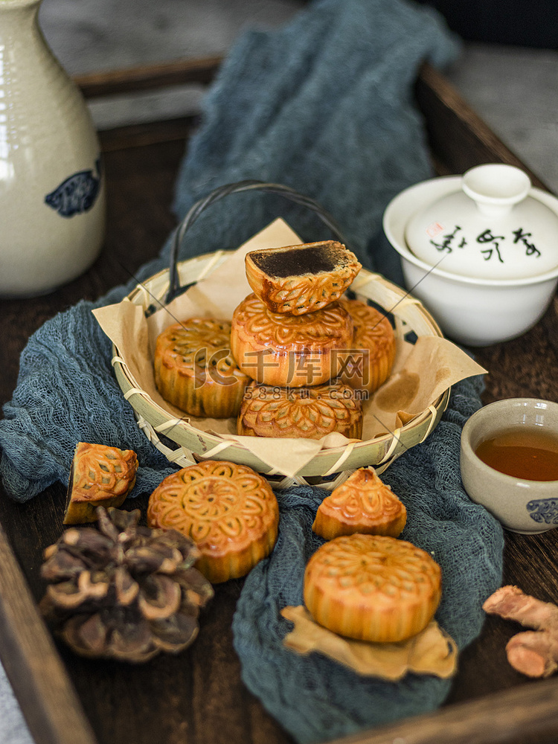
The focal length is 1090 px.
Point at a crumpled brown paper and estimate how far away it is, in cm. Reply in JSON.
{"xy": [221, 302], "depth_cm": 62.1}
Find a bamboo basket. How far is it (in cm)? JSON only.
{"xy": [222, 449], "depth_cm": 50.3}
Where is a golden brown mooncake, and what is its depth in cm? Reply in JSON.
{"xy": [372, 587], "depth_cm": 45.2}
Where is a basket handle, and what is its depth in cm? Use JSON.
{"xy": [223, 193], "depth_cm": 56.7}
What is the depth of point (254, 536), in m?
0.49
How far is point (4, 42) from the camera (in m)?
0.58
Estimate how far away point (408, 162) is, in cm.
76.8
